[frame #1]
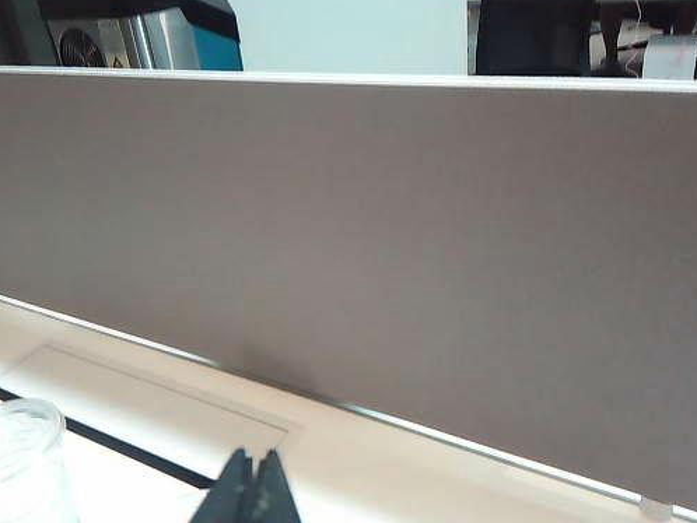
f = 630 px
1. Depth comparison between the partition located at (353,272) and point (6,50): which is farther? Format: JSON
{"result": "point (6,50)"}
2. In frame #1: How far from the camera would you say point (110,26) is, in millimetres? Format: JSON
{"result_mm": 1089}
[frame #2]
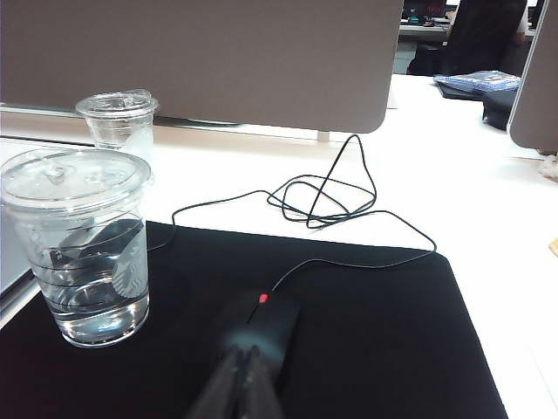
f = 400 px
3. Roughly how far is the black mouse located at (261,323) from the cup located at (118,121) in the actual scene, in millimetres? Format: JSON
{"result_mm": 316}
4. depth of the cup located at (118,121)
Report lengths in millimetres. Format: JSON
{"result_mm": 465}
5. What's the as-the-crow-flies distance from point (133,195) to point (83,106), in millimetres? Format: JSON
{"result_mm": 287}
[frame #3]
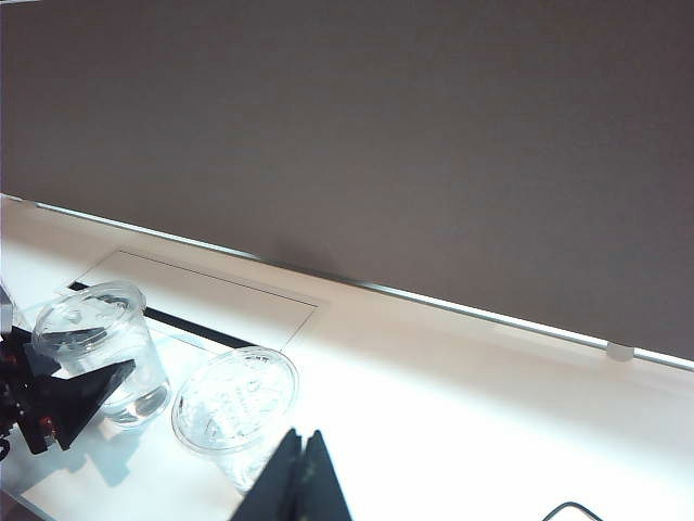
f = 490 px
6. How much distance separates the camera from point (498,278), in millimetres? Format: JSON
{"result_mm": 487}
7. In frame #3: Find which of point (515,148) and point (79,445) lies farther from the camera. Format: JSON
{"result": "point (79,445)"}
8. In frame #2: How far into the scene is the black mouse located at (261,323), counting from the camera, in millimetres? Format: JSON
{"result_mm": 278}
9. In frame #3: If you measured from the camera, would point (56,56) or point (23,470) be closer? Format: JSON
{"result": "point (23,470)"}
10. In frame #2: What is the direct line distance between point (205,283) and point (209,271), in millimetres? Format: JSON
{"result_mm": 18}
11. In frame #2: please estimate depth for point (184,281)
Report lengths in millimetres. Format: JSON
{"result_mm": 356}
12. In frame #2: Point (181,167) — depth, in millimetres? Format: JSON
{"result_mm": 591}
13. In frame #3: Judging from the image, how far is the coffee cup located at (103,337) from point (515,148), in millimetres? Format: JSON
{"result_mm": 388}
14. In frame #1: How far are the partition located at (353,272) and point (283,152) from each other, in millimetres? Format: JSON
{"result_mm": 119}
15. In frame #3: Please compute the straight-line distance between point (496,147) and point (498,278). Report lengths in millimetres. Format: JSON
{"result_mm": 142}
